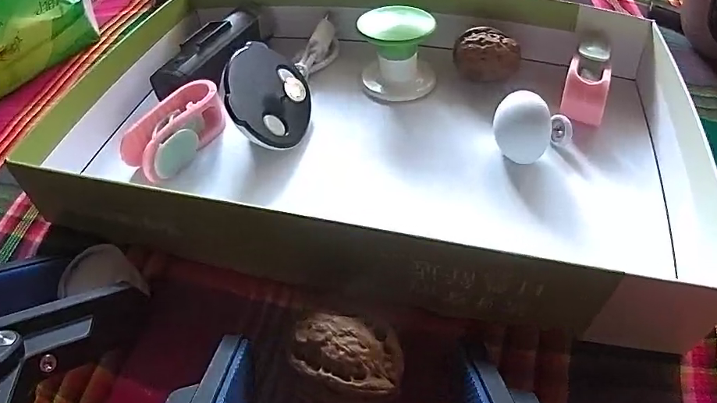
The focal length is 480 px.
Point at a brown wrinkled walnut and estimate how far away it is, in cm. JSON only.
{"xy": [348, 362], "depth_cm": 10.3}
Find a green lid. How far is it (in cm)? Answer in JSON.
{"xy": [395, 24], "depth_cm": 18.4}
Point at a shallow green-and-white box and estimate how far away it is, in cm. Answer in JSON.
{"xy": [395, 203], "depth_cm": 16.2}
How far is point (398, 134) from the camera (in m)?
0.184
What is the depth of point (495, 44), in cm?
18.3
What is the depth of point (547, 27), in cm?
19.5
